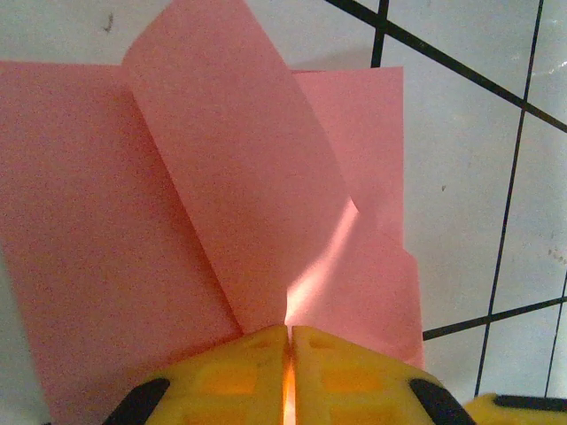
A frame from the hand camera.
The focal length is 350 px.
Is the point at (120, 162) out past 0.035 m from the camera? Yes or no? Yes.
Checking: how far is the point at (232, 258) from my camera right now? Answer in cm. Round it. 8 cm.
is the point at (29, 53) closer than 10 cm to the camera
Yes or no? Yes.
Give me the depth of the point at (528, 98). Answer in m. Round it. 0.16 m.
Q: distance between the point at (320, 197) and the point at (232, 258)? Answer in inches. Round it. 1 in.
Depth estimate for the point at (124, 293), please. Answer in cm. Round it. 7 cm.
